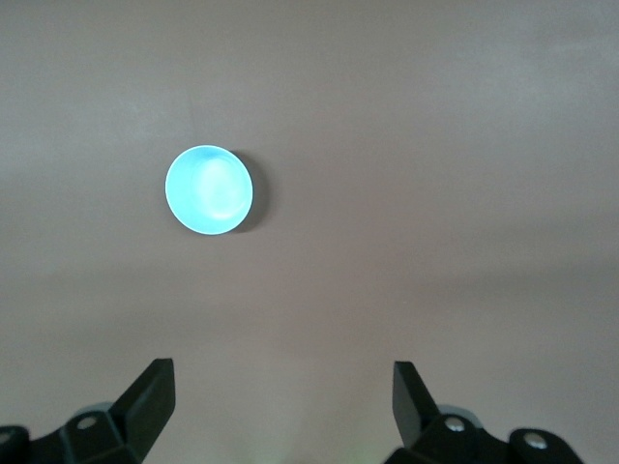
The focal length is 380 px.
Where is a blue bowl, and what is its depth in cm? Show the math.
Position in the image: (209, 192)
Edge pixels: (208, 146), (208, 234)
Span in pixels = 234 − 146 = 88 px
Actual span ≈ 12.1 cm
Distance from the camera = focal length × actual span / span in pixels = 380 × 12.1 / 88 = 52.2 cm
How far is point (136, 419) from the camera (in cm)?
11.7
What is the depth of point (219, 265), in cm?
56.8
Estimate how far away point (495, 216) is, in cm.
52.0
